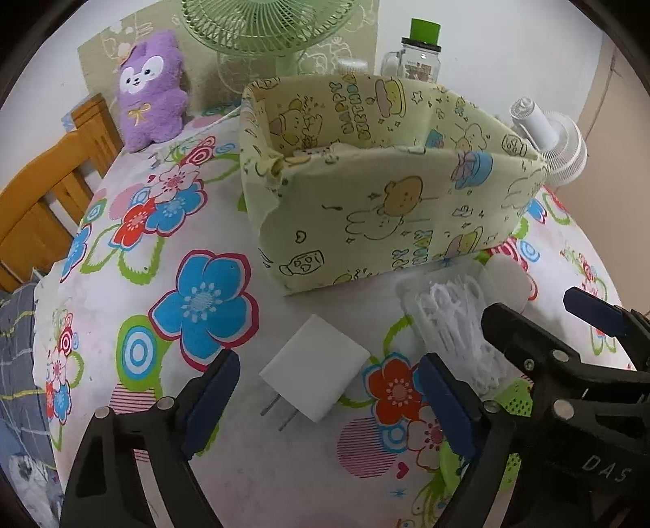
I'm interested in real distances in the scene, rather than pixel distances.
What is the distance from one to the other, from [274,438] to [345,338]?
0.073 metres

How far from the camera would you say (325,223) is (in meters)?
0.107

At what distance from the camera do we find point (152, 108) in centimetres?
24.8

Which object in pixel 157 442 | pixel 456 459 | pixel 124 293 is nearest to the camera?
pixel 157 442

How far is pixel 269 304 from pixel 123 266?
15.8 centimetres

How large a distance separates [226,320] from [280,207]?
10.0 centimetres

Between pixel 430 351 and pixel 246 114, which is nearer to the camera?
pixel 246 114

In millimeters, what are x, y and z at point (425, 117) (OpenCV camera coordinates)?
(105, -179, 211)

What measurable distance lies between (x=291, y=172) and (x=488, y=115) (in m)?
0.197

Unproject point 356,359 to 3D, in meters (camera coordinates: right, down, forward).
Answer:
(0.015, 0.039, 0.123)

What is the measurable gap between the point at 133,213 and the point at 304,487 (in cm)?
31.0

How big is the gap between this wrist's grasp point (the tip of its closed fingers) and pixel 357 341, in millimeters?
29

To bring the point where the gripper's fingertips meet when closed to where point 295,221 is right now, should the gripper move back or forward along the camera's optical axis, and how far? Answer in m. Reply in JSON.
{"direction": "back", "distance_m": 0.030}

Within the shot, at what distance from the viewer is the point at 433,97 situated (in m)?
0.190

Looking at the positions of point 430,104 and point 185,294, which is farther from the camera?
point 430,104

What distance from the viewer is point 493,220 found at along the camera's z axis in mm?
140

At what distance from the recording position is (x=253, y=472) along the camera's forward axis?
110mm

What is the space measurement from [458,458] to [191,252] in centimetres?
24.4

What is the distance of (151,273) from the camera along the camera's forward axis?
0.175 m

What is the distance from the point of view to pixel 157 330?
0.151 metres

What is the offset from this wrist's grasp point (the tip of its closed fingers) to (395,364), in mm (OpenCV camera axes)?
(42, 15, 14)

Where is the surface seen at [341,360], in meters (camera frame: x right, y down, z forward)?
(0.007, 0.039, 0.123)

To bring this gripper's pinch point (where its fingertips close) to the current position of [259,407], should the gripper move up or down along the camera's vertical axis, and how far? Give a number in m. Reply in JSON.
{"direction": "down", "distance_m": 0.038}

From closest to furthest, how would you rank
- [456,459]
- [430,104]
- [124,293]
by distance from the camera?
[456,459]
[124,293]
[430,104]

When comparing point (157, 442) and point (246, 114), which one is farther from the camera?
point (246, 114)

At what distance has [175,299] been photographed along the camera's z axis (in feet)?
0.536

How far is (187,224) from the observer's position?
201 millimetres
